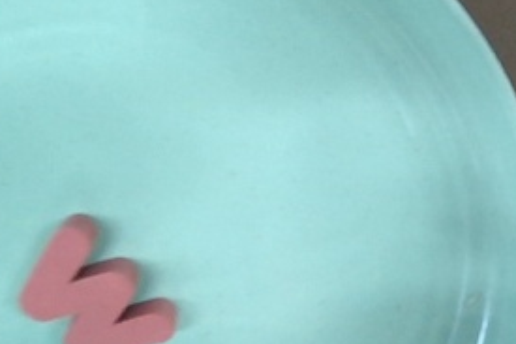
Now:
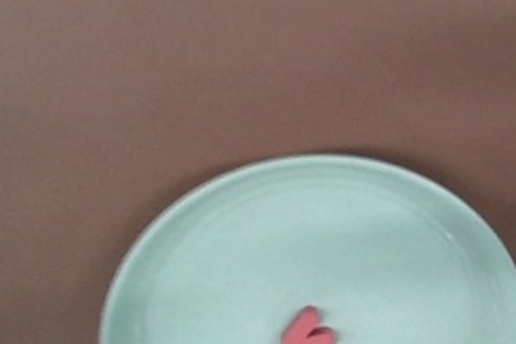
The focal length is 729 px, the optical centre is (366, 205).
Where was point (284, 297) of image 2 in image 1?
[20, 199]
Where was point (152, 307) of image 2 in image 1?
out of view
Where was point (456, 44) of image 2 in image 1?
out of view
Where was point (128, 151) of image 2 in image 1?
out of view
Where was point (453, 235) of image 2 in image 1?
[372, 37]
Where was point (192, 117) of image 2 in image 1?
out of view
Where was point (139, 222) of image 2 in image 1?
out of view
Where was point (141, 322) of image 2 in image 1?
out of view
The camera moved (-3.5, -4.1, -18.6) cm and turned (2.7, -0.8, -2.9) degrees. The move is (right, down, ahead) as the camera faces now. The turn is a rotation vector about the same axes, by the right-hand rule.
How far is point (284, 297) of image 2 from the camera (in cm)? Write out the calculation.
Same point in image 1: (20, 199)
Lens distortion: small
Without the rotation = (20, 199) rotated by (-2.7, 0.8, 2.9) degrees = (32, 216)
Parallax in x = 32 - 284 = -252 px
Pixels from centre = 32 - 366 = -334 px
Depth = (focal length · move right - pixels from centre · move ahead) / parallax = (729 · (-3.5) - (-334) · (-18.6)) / (-252) = (-2551.5 - 6212.4) / (-252) = -8763.9 / (-252) = 34.8 cm
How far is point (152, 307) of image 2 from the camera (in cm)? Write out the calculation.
Same point in image 1: out of view, so can't triangulate
Depth by eye ≈ 33.9 cm
